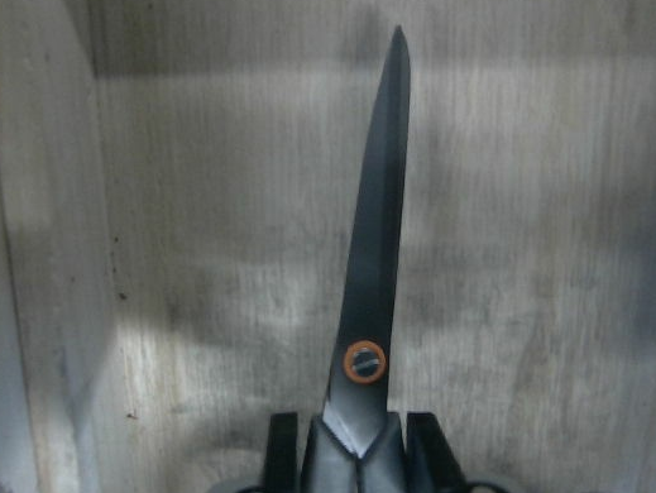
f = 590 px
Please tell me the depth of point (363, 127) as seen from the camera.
0.157 m
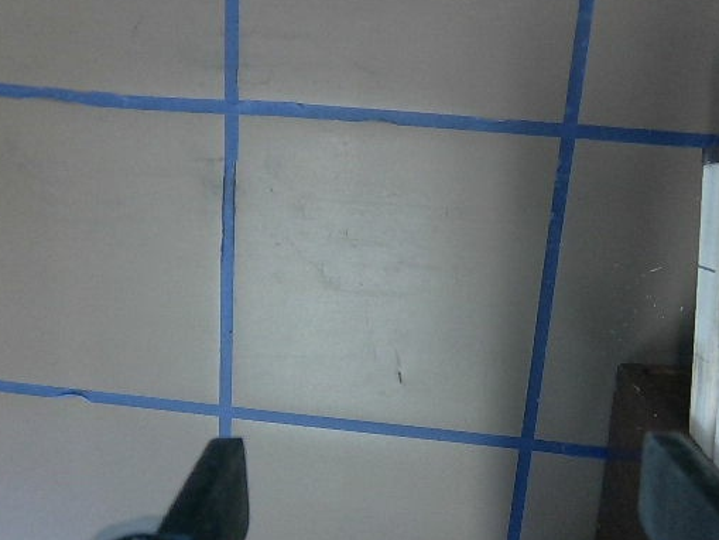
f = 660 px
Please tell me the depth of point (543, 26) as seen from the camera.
0.444 m
